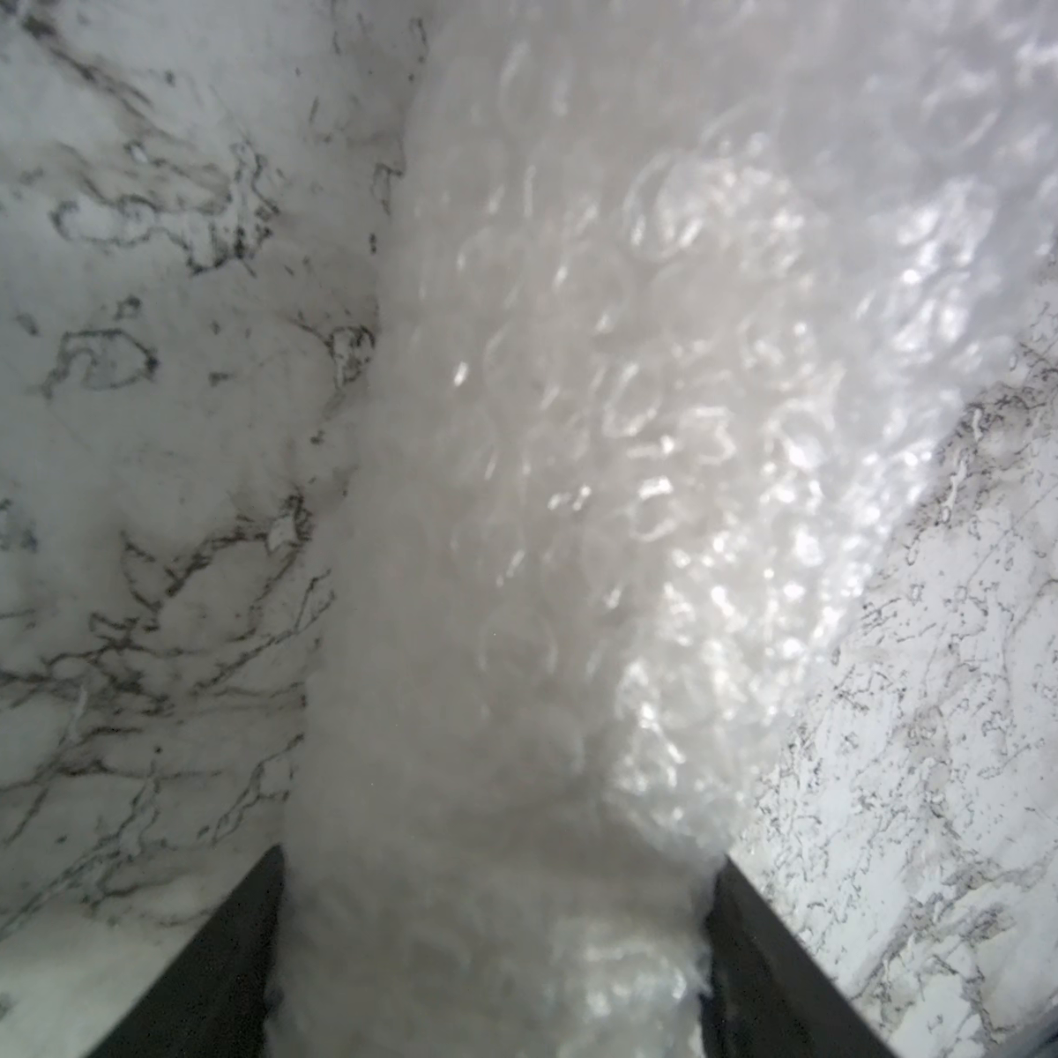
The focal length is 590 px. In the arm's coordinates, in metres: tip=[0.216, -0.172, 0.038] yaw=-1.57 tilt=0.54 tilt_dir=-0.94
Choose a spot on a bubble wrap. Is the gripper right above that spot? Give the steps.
Bubble wrap: at (727, 211)
Spot straight below the gripper: (412, 778)
Gap right in the picture ≈ 0.010 m
Gap up in the picture ≈ 0.085 m
Picture right, in the arm's axes = (cos(yaw), sin(yaw)) = (cos(-1.57), sin(-1.57)) = (0.001, -1.000)
Picture up, in the arm's axes = (-sin(yaw), cos(yaw)) = (1.000, 0.001)
Move = gap right × picture right + gap up × picture up = 0.010 × (0.001, -1.000) + 0.085 × (1.000, 0.001) = (0.085, -0.010) m
New position = tip + move = (0.216, -0.172) + (0.085, -0.010) = (0.301, -0.182) m
Length of the move = √(0.085² + (-0.010)²) = 0.086 m
Lined up (within 0.02 m)? 0.086 ≥ 0.02, so no
